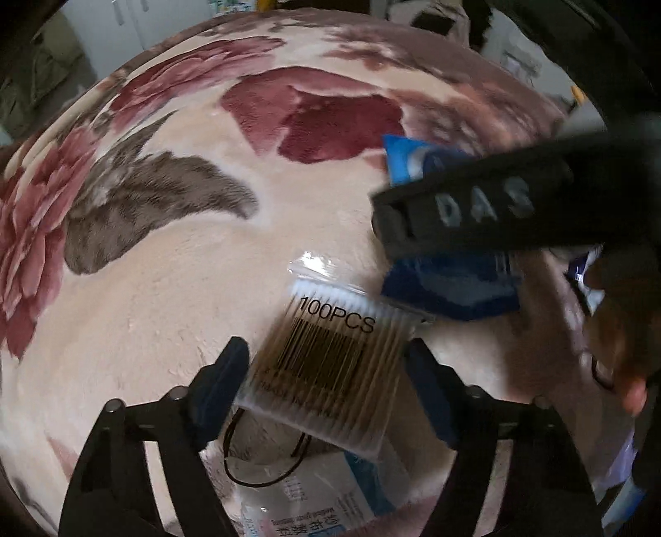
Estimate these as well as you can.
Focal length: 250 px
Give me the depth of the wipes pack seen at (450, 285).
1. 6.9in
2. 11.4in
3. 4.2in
3.
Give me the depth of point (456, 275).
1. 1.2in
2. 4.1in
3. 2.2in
2.
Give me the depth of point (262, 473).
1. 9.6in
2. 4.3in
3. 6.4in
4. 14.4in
2.
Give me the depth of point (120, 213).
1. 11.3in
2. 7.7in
2.
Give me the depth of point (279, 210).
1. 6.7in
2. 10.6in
1.
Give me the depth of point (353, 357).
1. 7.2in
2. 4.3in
2.
